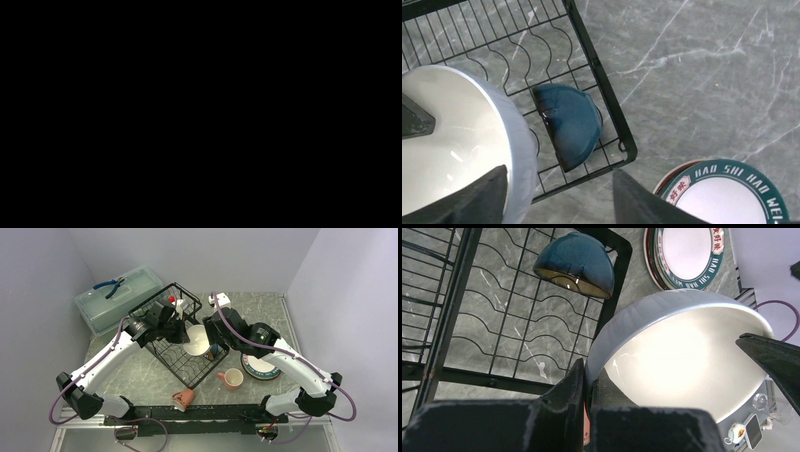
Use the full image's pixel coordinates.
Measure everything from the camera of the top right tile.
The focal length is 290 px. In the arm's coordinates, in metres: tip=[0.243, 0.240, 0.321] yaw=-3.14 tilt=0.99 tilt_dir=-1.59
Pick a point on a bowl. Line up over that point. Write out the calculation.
Bowl: at (435, 151)
Where the gripper would land: (561, 172)
Error right in the image ≈ -0.091 m
Error up in the image ≈ 0.015 m
Image right, in the arm's axes = (cos(yaw), sin(yaw)) = (cos(-3.14), sin(-3.14)) = (-1.000, -0.002)
Image up, in the arm's axes = (-sin(yaw), cos(yaw)) = (0.002, -1.000)
Move = error right · image right + error up · image up = -0.091 · (-1.000, -0.002) + 0.015 · (0.002, -1.000) = (0.091, -0.015) m
Target = tip + move = (0.243, 0.240) + (0.091, -0.015) = (0.334, 0.225) m
Distance to move = √(0.091² + (-0.015)²) = 0.092 m
Lined up before the move (within 0.02 m)? 0.092 ≥ 0.02, so no
